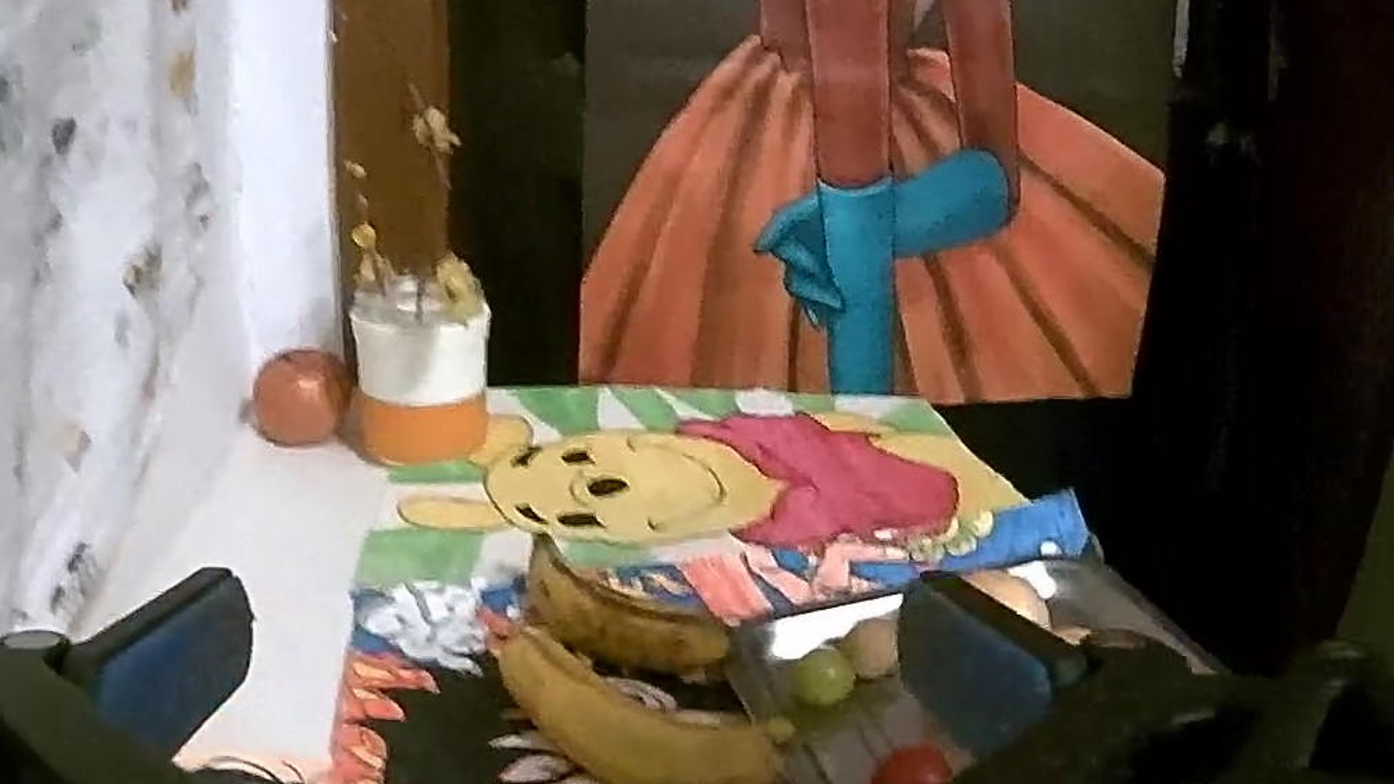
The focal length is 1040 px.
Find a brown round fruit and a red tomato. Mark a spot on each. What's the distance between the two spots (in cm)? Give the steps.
Brown round fruit: at (298, 405), depth: about 63.2 cm
Red tomato: at (892, 780), depth: about 32.3 cm
Gap in the image plane: about 30.4 cm
Depth gap = 63.2 - 32.3 = 30.9 cm
Straight-line distance = sqrt(gap in the image plane^2 + depth gap^2) = sqrt(30.4^2 + 30.9^2) = 43.3 cm
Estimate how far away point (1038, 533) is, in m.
0.489
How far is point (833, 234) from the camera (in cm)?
92.7
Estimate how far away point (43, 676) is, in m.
0.084
